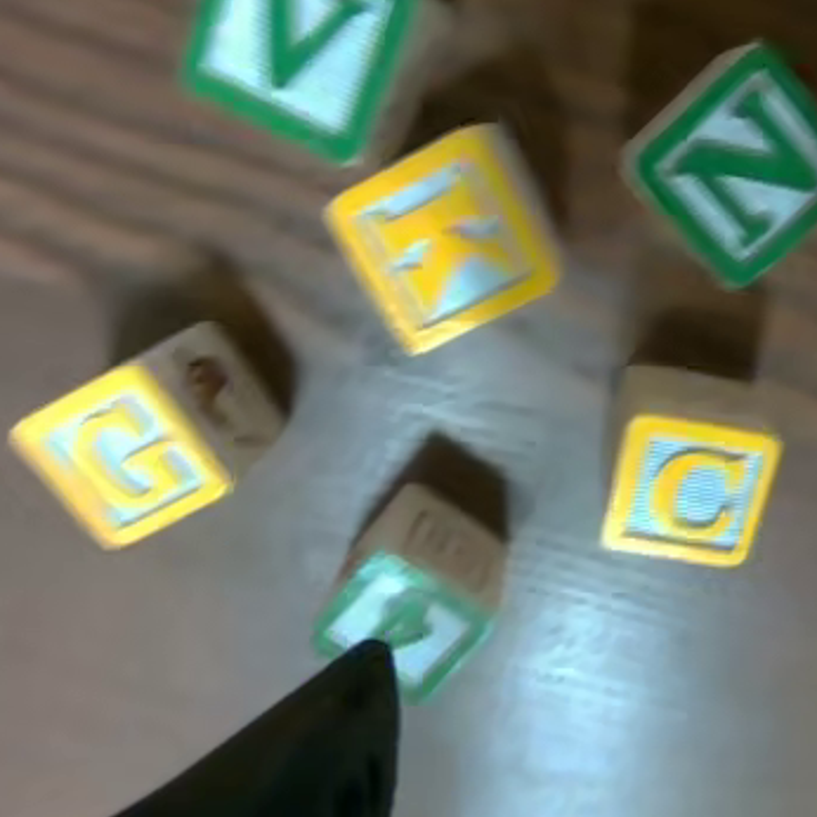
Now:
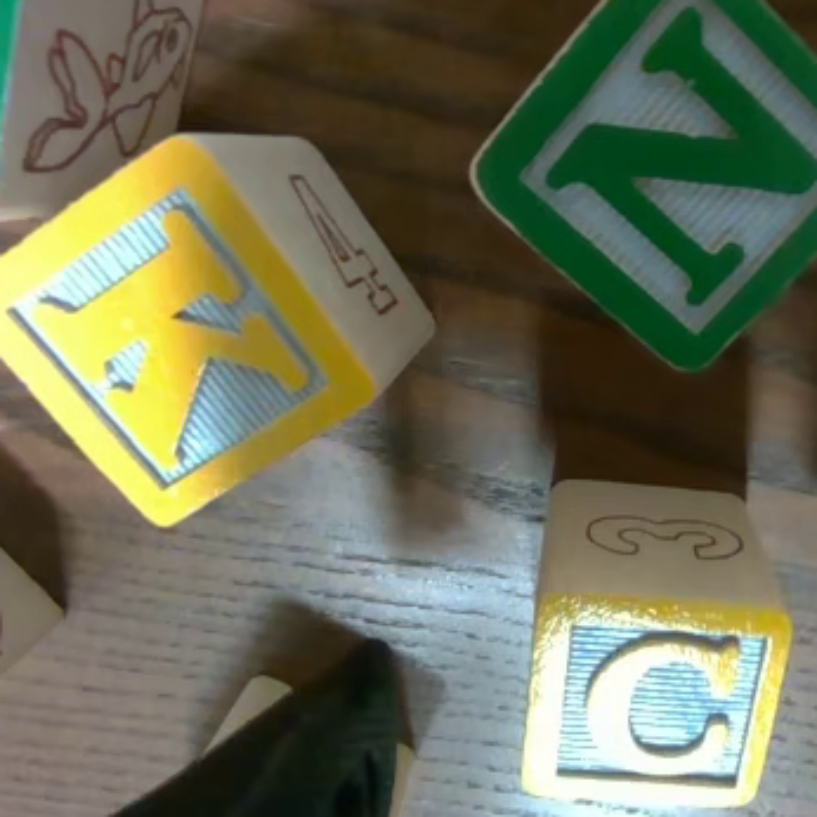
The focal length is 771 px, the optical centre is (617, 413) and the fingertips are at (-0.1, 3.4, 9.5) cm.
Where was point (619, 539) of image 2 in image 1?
[676, 394]
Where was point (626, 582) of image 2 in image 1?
[681, 415]
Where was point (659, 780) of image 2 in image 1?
[686, 545]
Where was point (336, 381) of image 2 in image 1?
[535, 274]
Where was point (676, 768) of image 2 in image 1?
[697, 538]
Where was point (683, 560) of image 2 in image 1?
[715, 408]
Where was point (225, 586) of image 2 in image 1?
[398, 417]
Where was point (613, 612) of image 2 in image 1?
[672, 432]
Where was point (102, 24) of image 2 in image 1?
[416, 53]
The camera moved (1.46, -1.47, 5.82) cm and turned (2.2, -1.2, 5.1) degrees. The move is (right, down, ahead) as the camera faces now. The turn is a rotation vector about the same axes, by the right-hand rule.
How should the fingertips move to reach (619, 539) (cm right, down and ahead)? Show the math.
Same point in image 1: (676, 394)
Lens distortion: small
Without the rotation = (676, 394) rotated by (-2.2, 1.2, -5.1) degrees = (692, 418)
Parallax in y = 418 - 539 = -121 px
Pixels from centre = 418 - 413 = 5 px
Depth = (focal length · move down - pixels from centre · move ahead) / parallax = (771 · (-1.47) - 5 · 5.82) / (-121) = (-1133.37 - 29.1) / (-121) = -1162.47 / (-121) = 9.6 cm
Right of the camera = (x - centre x) · depth / focal length = (619 - 617) · 9.6 / 771 = 0.0 cm
Down from the camera = (y - centre y) · depth / focal length = (539 - 413) · 9.6 / 771 = 1.6 cm
From the fingertips = (right, down, depth) - fingertips = (0.0, 1.6, 9.6) - (-0.1, 3.4, 9.5) = (0.1, -1.8, 0.1) cm
Between the fingers? maybe
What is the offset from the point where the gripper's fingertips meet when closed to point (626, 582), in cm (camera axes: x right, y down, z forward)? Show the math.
Same point in image 1: (681, 415)
Lens distortion: small
Without the rotation = (681, 415) rotated by (-2.2, 1.2, -5.1) degrees = (699, 438)
Parallax in y = 438 - 582 = -144 px
Pixels from centre = 438 - 413 = 25 px
Depth = (focal length · move down - pixels from centre · move ahead) / parallax = (771 · (-1.47) - 25 · 5.82) / (-144) = (-1133.37 - 145.5) / (-144) = -1278.87 / (-144) = 8.9 cm
Right of the camera = (x - centre x) · depth / focal length = (626 - 617) · 8.9 / 771 = 0.1 cm
Down from the camera = (y - centre y) · depth / focal length = (582 - 413) · 8.9 / 771 = 2.0 cm
From the fingertips = (right, down, depth) - fingertips = (0.1, 2.0, 8.9) - (-0.1, 3.4, 9.5) = (0.2, -1.4, -0.6) cm
Between the fingers? maybe
